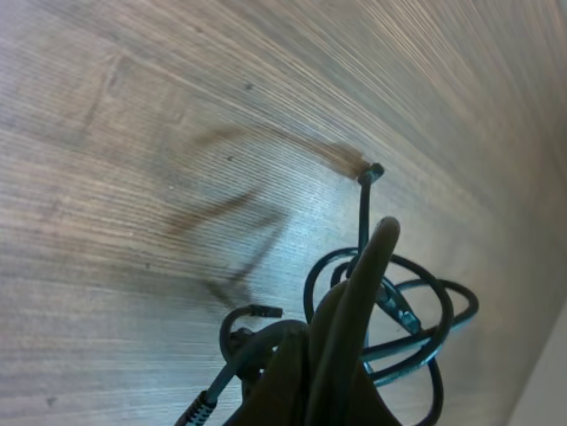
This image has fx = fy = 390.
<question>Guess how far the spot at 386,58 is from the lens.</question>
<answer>28.3 cm</answer>
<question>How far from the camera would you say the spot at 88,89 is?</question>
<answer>18.7 cm</answer>
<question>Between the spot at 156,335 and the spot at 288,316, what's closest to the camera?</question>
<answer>the spot at 156,335</answer>
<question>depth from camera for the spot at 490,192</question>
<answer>43.3 cm</answer>
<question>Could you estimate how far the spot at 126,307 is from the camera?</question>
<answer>23.0 cm</answer>
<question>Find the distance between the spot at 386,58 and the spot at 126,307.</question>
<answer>24.5 cm</answer>
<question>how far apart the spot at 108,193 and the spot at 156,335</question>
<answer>9.6 cm</answer>
